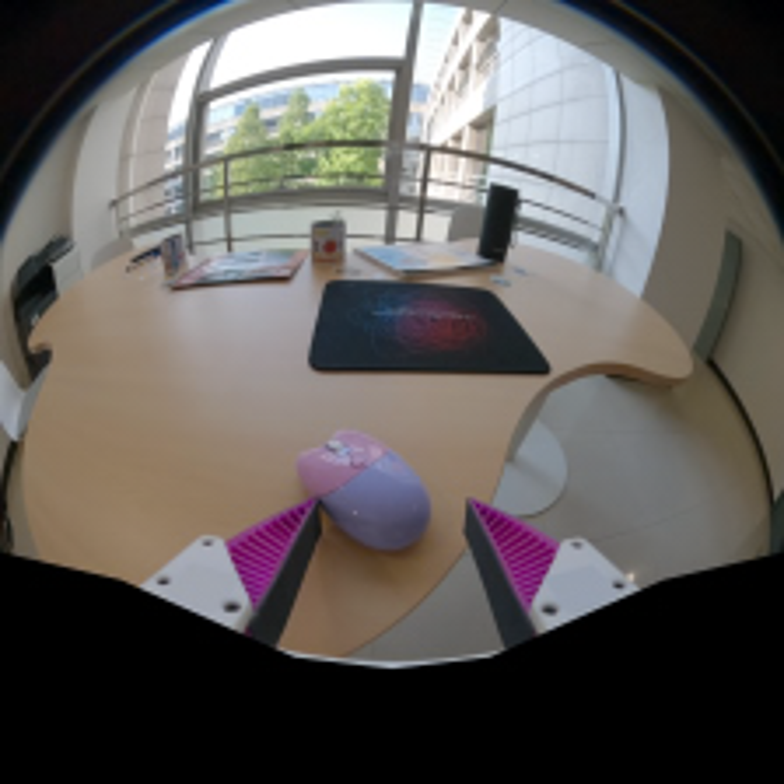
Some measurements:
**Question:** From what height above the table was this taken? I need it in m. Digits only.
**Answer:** 0.198

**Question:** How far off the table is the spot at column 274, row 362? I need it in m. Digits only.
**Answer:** 0.000

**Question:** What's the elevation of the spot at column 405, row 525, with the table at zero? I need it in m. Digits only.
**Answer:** 0.029

